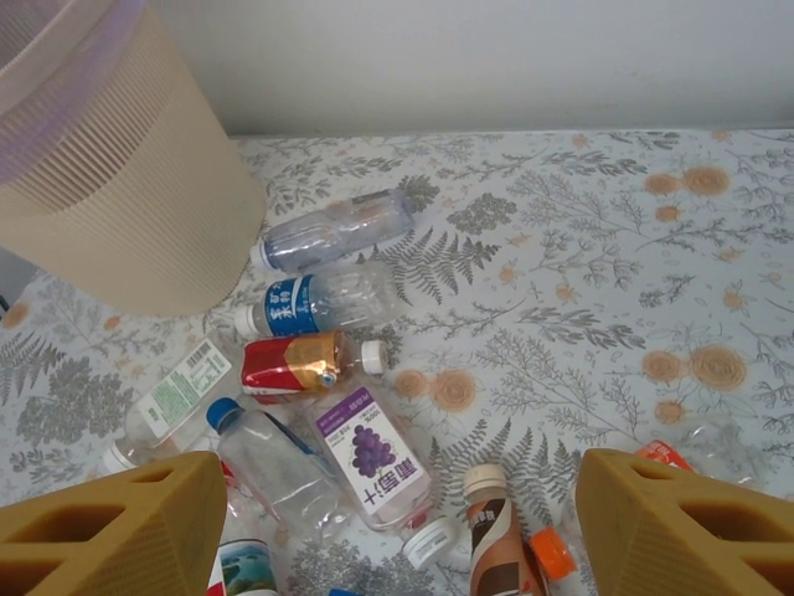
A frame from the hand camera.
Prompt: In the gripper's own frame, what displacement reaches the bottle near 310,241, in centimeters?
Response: Shift 9.4 centimetres left, 10.6 centimetres down and 42.5 centimetres forward.

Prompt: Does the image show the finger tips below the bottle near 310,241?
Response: Yes.

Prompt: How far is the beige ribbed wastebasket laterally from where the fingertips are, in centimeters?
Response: Just about 23.6 centimetres left.

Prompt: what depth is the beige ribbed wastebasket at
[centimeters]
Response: Somewhere near 42.7 centimetres.

